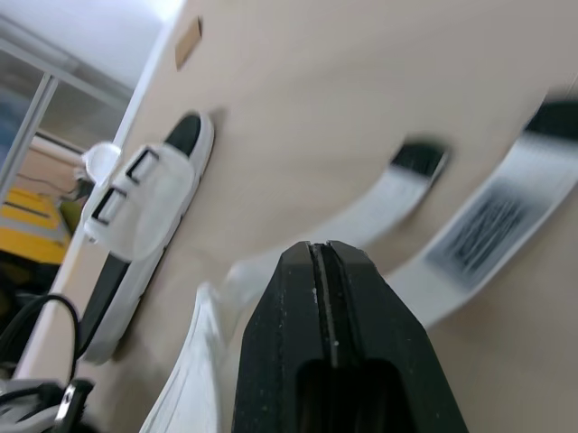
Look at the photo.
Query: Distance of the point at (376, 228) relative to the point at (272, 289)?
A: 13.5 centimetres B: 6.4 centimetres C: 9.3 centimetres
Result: C
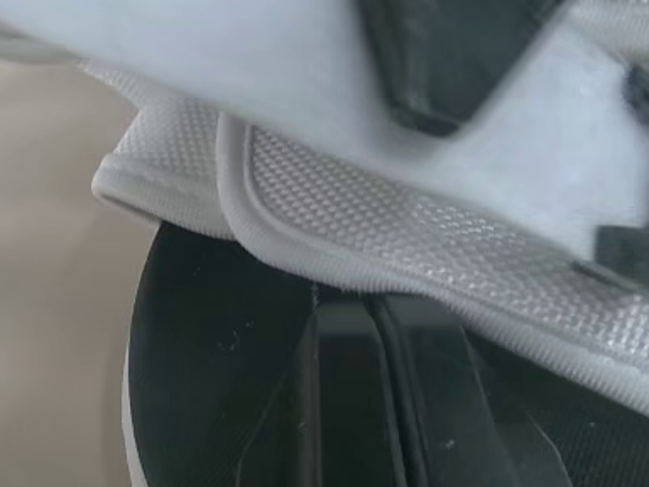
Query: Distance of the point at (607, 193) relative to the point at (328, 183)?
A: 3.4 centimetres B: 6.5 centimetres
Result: A
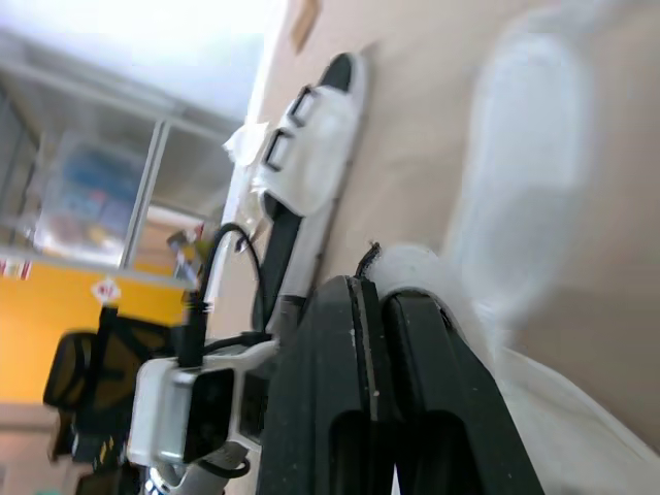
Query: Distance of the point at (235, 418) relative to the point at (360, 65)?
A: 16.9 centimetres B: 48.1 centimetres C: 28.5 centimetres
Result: C
